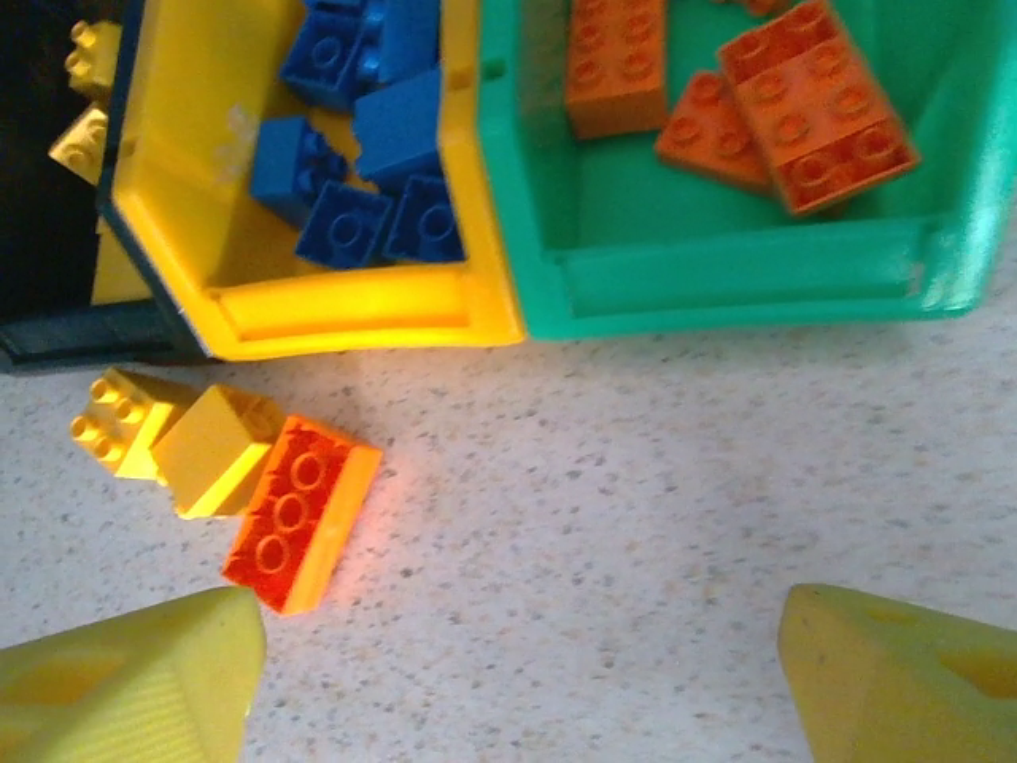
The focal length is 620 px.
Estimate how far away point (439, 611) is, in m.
0.218
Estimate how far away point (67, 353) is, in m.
0.255
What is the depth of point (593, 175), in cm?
22.3
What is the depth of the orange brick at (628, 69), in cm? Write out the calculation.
True size ≈ 3.1 cm
Edge pixels: (568, 69), (665, 69)
Size in the image = 665 − 568 = 97 px
Distance from the camera = focal length × true size / size in the image = 620 × 3.1 / 97 = 19.8 cm
